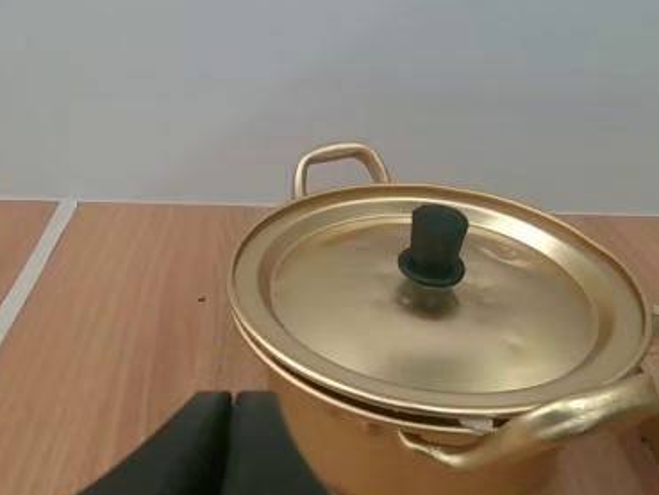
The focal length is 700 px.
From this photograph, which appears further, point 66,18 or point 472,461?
point 66,18

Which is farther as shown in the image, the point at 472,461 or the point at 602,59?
the point at 602,59

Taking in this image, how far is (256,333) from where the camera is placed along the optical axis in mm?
249

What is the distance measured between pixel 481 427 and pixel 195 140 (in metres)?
0.312

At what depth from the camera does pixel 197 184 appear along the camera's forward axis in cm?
48.2

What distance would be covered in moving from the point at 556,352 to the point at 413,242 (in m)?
0.069

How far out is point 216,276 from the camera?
0.413 m

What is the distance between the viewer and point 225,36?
431 mm

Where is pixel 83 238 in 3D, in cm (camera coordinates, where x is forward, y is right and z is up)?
(44.2, -15.8, 0.6)

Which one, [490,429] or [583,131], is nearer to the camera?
[490,429]

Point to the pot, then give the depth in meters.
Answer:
[442, 411], 0.216 meters

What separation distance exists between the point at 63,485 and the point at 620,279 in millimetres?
244

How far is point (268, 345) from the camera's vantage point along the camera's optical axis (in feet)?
0.798

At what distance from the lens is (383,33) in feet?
1.424

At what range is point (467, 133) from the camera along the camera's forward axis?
47.2 centimetres

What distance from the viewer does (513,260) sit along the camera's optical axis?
0.309 m

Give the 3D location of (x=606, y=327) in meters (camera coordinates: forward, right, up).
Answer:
(0.268, 0.106, -0.031)

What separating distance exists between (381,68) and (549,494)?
274mm

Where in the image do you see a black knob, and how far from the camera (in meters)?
[433, 243], 0.272 meters
